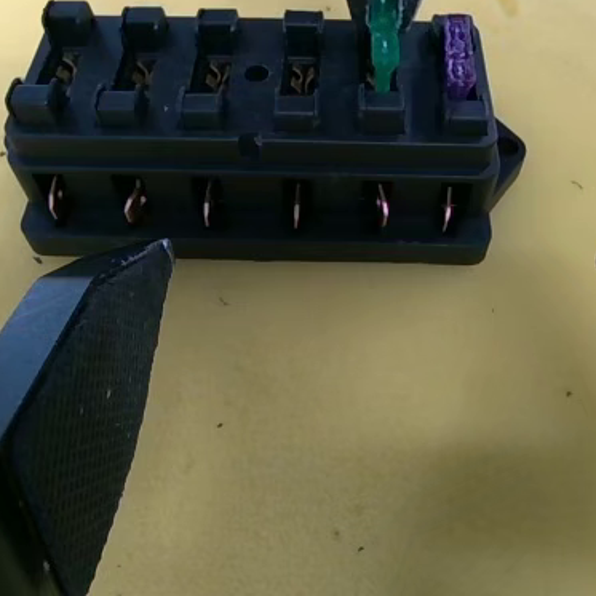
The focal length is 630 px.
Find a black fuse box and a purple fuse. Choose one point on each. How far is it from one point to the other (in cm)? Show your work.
Black fuse box: pixel (232, 136), depth ≈ 10.9 cm
Purple fuse: pixel (459, 51), depth ≈ 11.6 cm
Gap in the image plane ≈ 4.4 cm
Depth gap = 11.6 - 10.9 = 0.7 cm
Distance = √(gap in the image plane² + depth gap²) = √(4.4² + 0.7²) = 4.5 cm
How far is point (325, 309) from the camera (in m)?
0.119
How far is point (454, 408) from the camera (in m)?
0.107
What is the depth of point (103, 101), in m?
0.109
